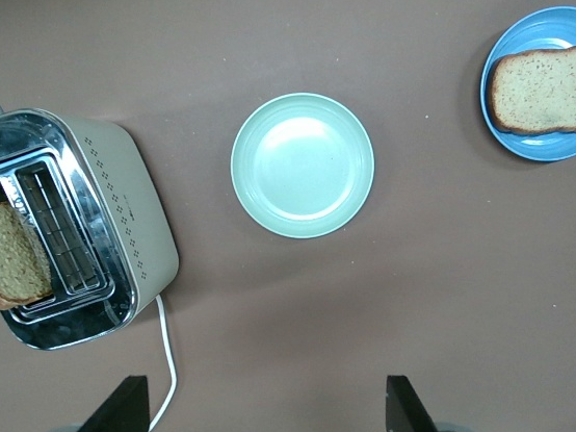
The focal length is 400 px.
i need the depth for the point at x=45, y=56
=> From where the picture was taken, the point at x=45, y=56 is about 57.4 cm away.
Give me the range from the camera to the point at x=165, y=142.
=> The depth of the point at x=165, y=142 is 58.7 cm.
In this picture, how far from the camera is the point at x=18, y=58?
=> The camera is separated from the point at x=18, y=58 by 57.5 cm.
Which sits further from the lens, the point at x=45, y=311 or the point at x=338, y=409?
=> From the camera's viewpoint, the farther of the point at x=338, y=409 and the point at x=45, y=311 is the point at x=338, y=409.
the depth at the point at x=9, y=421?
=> The camera is separated from the point at x=9, y=421 by 65.6 cm.
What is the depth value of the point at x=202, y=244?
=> Looking through the camera, the point at x=202, y=244 is about 60.7 cm away.
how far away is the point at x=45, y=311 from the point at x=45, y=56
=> The straight-line distance between the point at x=45, y=56 and the point at x=45, y=311 is 36.4 cm.
